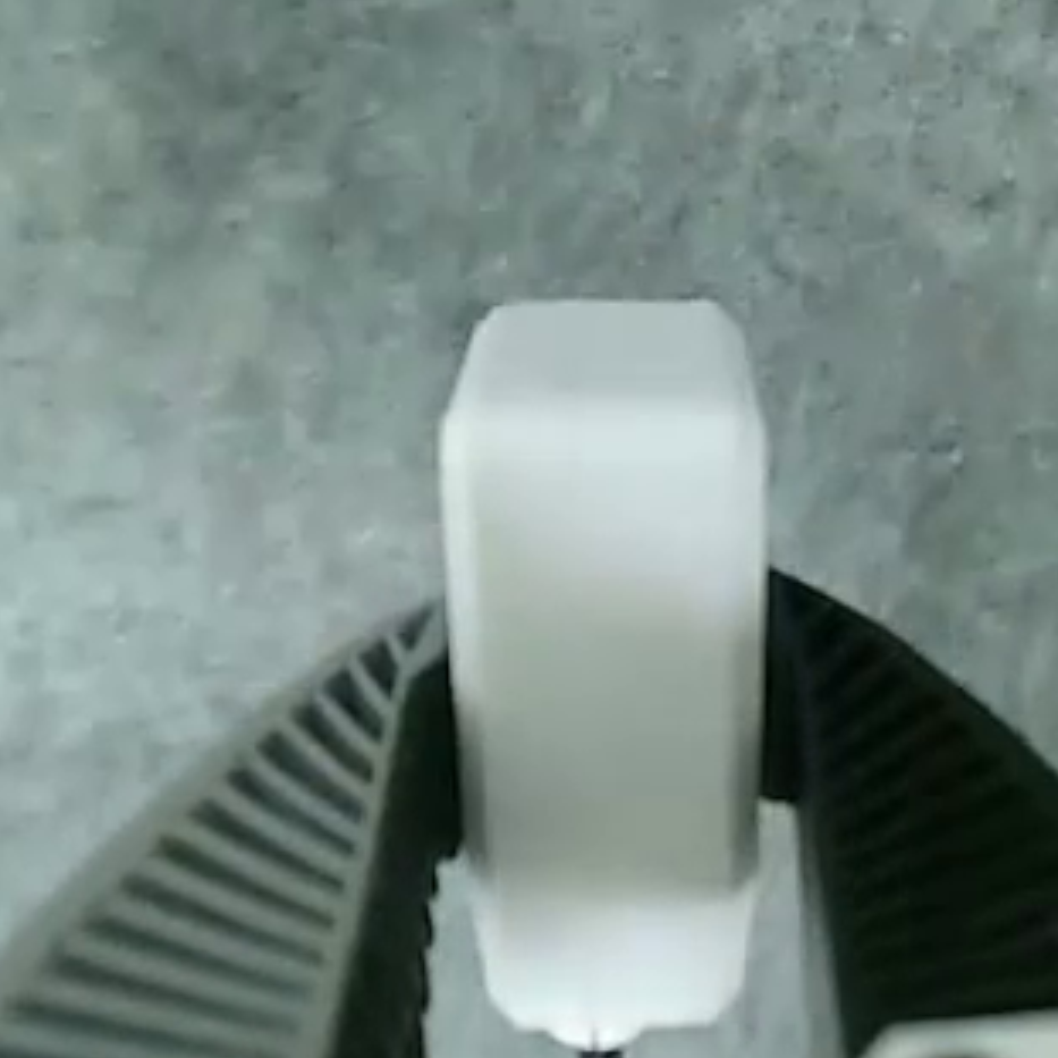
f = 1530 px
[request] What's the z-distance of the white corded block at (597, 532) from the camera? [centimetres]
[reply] About 10.9 cm.
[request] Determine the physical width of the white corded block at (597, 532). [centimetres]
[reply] About 2.3 cm.
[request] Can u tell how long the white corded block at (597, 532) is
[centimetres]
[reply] About 6.1 cm.
